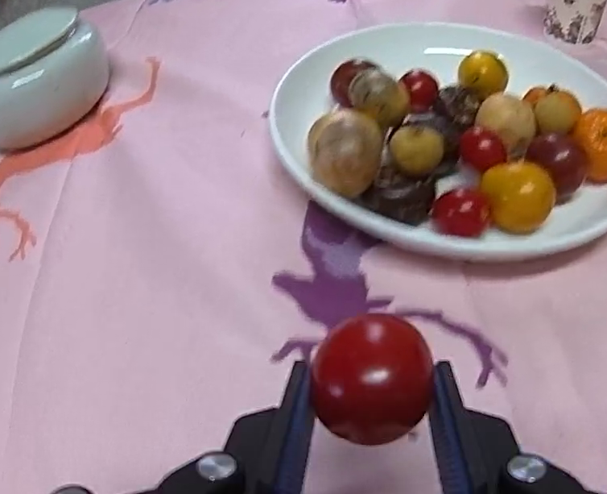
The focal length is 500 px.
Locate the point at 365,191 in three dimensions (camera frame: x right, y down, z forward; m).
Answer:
(0.033, -0.030, 0.262)

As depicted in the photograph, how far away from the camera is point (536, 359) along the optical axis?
0.217 meters

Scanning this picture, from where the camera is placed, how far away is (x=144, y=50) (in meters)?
0.440

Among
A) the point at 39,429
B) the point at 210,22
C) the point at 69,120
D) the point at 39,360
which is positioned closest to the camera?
the point at 39,429

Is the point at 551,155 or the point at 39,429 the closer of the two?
the point at 39,429

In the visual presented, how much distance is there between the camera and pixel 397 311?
0.242m

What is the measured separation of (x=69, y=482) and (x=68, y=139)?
0.909 feet

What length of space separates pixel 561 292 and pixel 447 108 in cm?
14.3

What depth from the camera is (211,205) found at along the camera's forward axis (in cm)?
30.1

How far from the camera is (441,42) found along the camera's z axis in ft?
1.252

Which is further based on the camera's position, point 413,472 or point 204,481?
point 413,472

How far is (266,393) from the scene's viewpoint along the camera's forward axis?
22.0cm

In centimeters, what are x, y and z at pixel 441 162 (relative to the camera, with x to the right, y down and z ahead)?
(8.0, -5.0, 27.8)

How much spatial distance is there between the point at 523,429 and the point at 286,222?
0.172 m

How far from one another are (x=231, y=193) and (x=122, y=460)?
172mm

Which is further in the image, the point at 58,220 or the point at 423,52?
the point at 423,52

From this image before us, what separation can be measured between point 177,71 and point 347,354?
36.7cm

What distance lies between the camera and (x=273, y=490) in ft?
0.253

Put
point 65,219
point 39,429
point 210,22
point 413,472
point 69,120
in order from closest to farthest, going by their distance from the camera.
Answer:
point 413,472 → point 39,429 → point 65,219 → point 69,120 → point 210,22

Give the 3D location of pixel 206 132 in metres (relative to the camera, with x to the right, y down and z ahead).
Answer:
(-0.072, -0.083, 0.350)

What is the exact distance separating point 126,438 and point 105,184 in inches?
7.11

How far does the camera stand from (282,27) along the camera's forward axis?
0.445 metres

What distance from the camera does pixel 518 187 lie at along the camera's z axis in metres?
0.240
